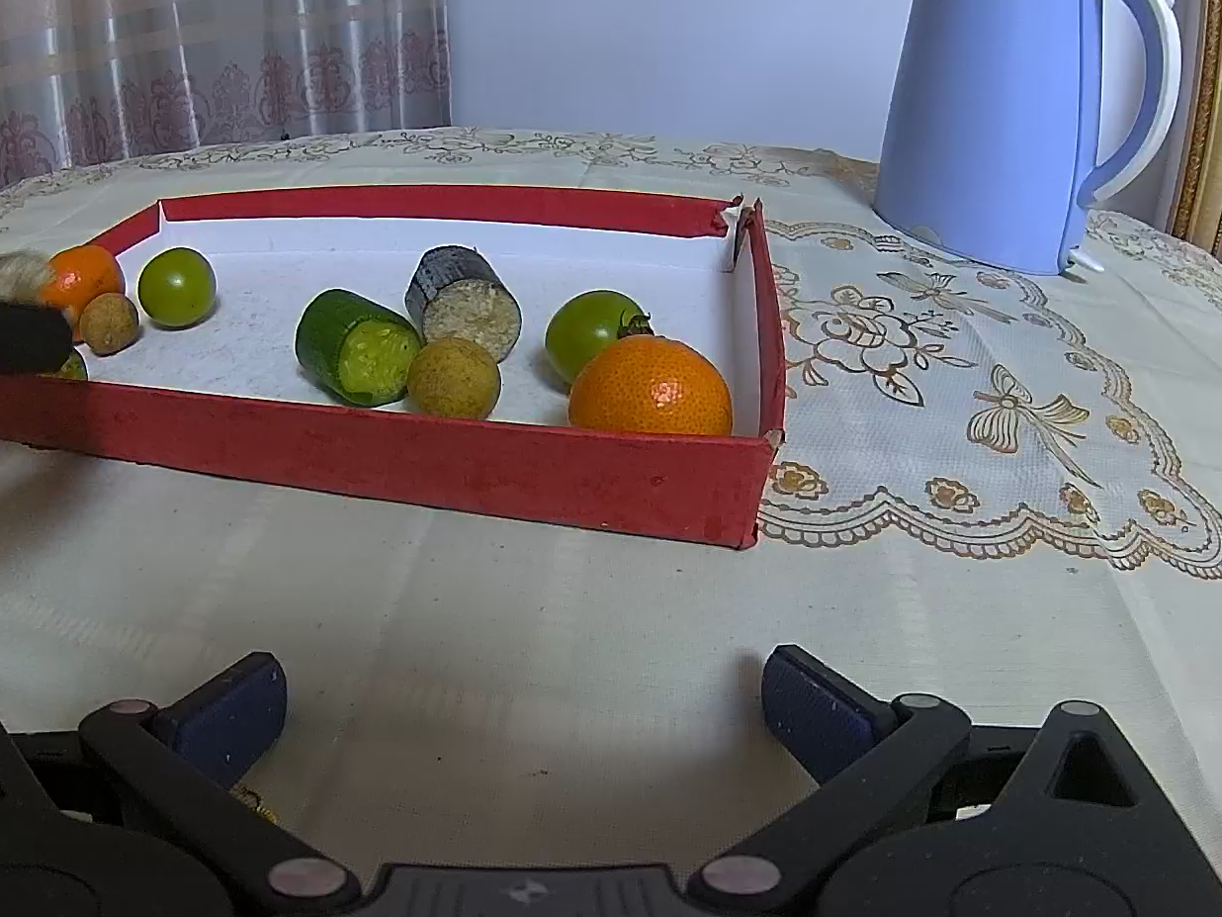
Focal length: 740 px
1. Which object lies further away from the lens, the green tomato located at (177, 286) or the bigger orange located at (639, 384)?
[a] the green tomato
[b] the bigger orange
a
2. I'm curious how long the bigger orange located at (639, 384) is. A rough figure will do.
4 cm.
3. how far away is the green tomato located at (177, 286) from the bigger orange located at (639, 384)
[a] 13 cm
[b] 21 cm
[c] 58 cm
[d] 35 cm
b
